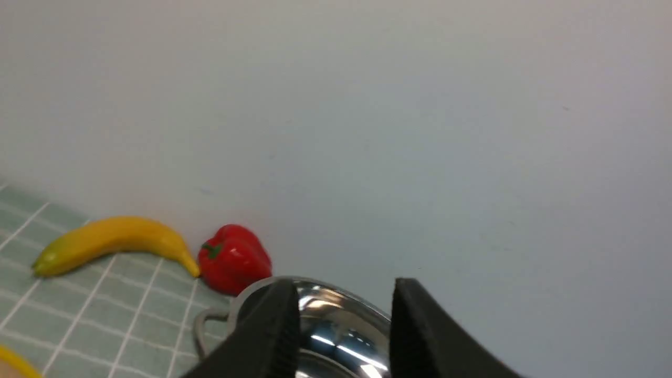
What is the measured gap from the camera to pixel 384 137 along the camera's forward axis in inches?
21.58

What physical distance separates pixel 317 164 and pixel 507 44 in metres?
0.246

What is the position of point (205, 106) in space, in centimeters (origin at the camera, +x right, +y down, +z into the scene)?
(-14.6, -9.6, 51.1)

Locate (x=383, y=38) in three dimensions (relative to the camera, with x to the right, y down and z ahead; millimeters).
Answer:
(44, -164, 495)

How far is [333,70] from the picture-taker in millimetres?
506

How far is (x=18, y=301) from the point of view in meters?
0.384

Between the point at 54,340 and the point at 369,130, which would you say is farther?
the point at 369,130

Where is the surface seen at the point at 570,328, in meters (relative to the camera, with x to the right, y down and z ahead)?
(0.358, 0.208, 0.743)

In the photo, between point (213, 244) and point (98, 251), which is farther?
point (213, 244)

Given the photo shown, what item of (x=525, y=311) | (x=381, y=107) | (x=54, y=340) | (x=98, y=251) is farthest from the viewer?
(x=525, y=311)

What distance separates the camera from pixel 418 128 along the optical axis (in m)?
0.548

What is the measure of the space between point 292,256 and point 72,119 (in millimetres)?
292

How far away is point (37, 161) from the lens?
20.15 inches

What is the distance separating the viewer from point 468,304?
2.261 feet

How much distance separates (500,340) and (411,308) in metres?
0.705

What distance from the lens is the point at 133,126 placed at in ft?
1.675

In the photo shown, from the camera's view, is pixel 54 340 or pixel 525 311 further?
pixel 525 311

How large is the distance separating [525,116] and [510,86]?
45 mm

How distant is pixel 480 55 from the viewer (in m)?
0.514

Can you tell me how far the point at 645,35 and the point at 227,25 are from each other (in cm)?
45.4

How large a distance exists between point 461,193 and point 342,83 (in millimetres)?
210

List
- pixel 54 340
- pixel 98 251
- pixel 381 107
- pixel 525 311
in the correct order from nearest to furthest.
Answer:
pixel 54 340, pixel 98 251, pixel 381 107, pixel 525 311

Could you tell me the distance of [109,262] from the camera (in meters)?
0.484
